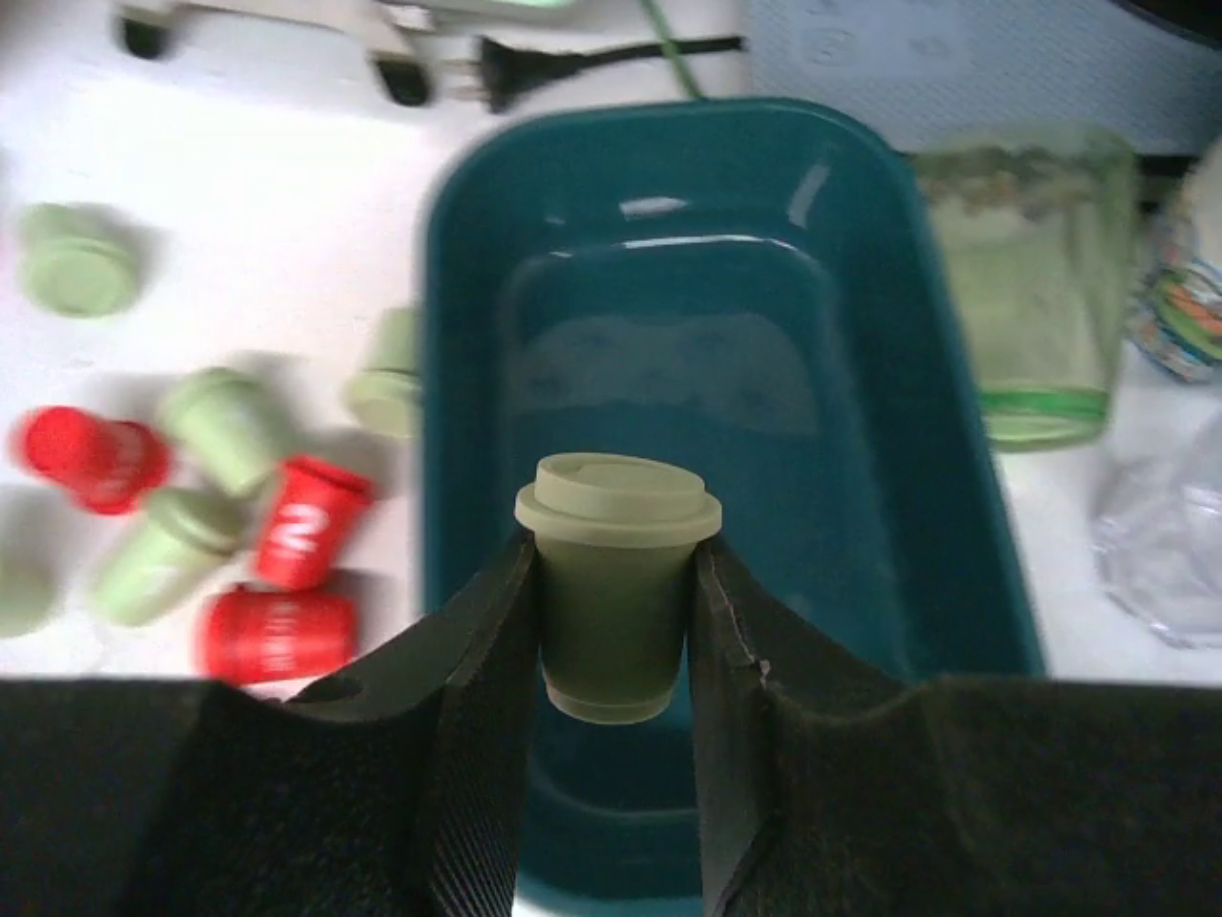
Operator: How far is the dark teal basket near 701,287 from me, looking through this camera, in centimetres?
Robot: Roughly 30.2 centimetres.
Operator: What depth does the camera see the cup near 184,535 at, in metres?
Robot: Close to 0.245 metres.
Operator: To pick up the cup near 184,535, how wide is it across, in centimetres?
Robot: Around 2.8 centimetres, I'd say.
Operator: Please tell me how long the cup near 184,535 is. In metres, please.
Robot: Around 0.050 metres, longest side.
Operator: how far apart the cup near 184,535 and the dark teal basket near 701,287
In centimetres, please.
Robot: The distance is about 20.8 centimetres.
